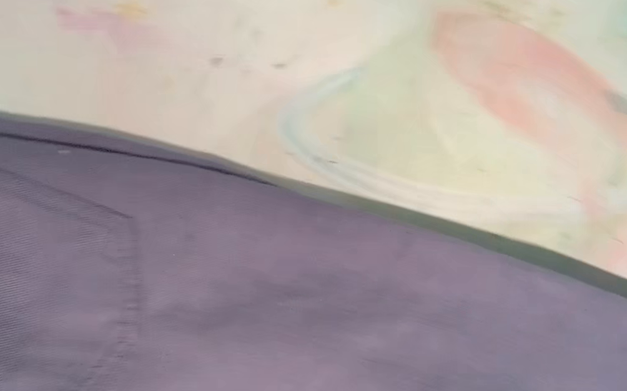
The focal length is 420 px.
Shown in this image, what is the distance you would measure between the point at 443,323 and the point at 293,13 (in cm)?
21.2

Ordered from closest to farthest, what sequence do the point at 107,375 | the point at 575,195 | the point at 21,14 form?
the point at 107,375 < the point at 21,14 < the point at 575,195

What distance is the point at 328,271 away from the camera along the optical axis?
0.26m

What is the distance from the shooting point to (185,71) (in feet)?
0.87

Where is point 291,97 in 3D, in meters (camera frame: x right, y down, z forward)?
(-0.017, -0.059, 0.276)

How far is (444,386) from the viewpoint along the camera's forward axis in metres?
0.26

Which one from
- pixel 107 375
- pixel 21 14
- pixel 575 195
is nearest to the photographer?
pixel 107 375

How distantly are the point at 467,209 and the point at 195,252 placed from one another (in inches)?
6.98

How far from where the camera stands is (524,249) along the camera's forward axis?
292mm

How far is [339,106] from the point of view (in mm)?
282

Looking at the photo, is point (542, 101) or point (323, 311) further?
point (542, 101)

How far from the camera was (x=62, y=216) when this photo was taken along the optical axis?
0.23 m

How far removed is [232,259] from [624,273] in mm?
260

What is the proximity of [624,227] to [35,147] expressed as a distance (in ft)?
1.27

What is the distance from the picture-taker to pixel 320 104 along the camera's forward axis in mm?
279

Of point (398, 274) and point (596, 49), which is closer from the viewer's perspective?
point (398, 274)

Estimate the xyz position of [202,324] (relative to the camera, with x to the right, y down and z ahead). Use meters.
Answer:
(-0.066, 0.070, 0.236)

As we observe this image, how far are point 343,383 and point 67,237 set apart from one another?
0.18 m

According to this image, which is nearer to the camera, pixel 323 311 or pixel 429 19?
pixel 323 311

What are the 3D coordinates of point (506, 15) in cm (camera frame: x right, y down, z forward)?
(13.8, -12.2, 32.5)

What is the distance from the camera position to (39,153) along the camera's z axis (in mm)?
234

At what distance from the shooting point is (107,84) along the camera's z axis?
0.25 metres

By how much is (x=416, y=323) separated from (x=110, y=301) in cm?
18.1
